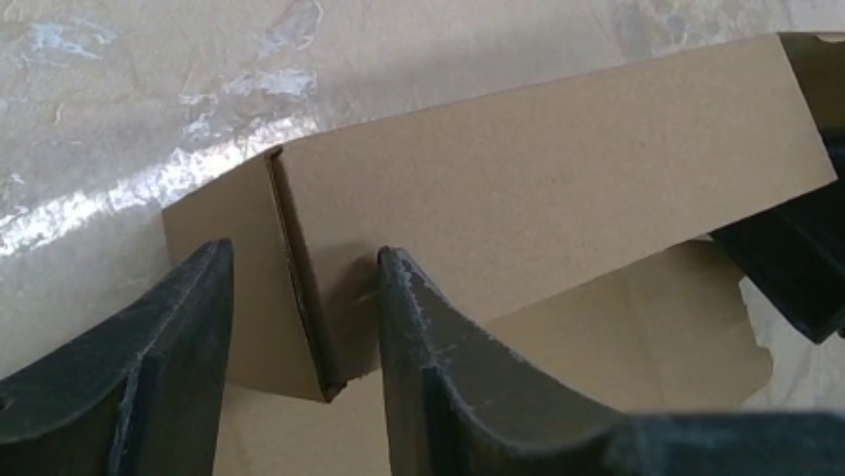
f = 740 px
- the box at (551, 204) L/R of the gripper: Right.
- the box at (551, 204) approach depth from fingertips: 0.02m.
